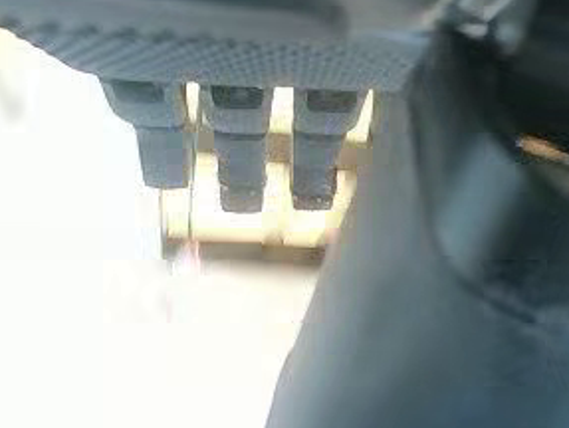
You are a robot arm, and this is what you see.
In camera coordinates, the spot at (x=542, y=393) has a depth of six centimetres.
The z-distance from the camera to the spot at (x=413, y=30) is six centimetres.
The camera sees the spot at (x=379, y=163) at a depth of six centimetres.
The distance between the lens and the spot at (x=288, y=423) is eight centimetres.
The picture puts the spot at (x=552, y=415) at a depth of six centimetres.
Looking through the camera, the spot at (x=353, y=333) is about seven centimetres away.
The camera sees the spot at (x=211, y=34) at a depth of seven centimetres.
